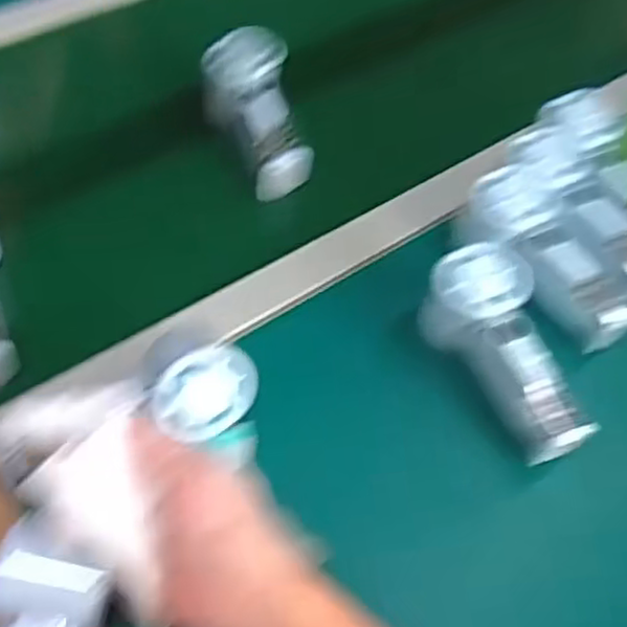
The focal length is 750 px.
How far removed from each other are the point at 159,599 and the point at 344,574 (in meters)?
0.299

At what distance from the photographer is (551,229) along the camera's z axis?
0.589 m

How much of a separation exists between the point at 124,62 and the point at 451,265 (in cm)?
116.4

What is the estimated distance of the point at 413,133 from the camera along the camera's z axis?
5.190ft

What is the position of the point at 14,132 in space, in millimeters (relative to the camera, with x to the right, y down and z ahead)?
(-558, -331, 1393)

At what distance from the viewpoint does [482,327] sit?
1.740ft

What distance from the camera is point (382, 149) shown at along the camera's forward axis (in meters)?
1.612

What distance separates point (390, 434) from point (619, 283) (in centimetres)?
21.0

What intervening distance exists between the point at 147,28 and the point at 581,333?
3.930 ft

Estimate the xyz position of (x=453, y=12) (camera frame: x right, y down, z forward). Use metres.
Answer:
(0.250, -0.545, 1.482)

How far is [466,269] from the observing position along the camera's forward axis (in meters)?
0.533

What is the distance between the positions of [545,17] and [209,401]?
3.979ft

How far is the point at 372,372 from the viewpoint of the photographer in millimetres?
638

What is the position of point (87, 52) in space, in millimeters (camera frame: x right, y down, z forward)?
(-436, -490, 1463)

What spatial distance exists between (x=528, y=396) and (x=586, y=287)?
11.6 centimetres

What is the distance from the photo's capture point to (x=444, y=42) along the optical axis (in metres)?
1.507

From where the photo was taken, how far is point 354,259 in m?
0.613

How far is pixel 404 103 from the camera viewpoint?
1.570 meters
